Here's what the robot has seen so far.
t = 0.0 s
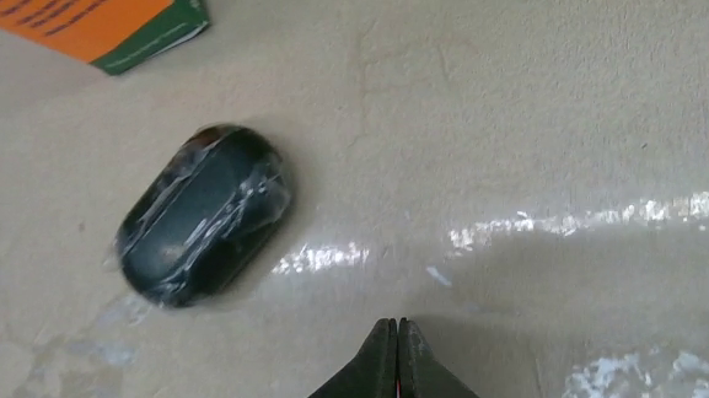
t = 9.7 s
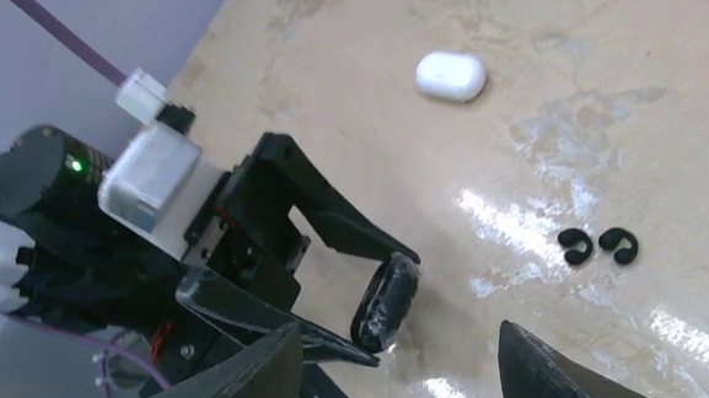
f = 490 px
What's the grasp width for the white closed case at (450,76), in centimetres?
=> It's about 3.9 cm across.
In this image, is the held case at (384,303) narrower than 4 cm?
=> Yes
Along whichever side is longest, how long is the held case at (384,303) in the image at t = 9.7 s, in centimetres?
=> It's 6.5 cm long.
